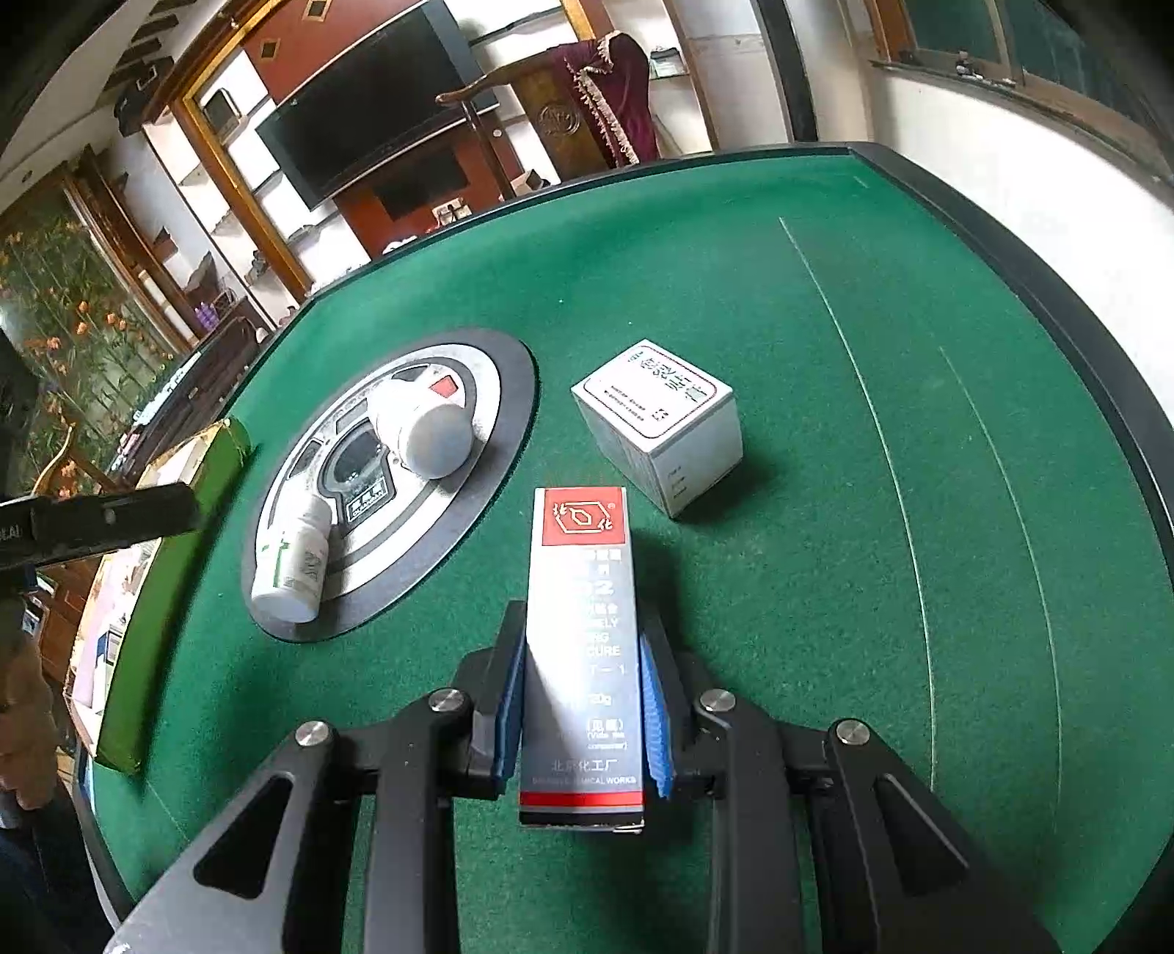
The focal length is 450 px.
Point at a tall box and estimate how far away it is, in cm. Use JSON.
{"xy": [584, 646], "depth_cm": 10.6}
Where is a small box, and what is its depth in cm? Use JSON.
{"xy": [661, 419], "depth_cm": 13.5}
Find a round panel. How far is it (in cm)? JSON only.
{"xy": [507, 412], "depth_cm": 22.1}
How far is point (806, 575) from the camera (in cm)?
12.7
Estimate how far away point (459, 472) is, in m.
0.206
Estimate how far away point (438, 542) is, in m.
0.186
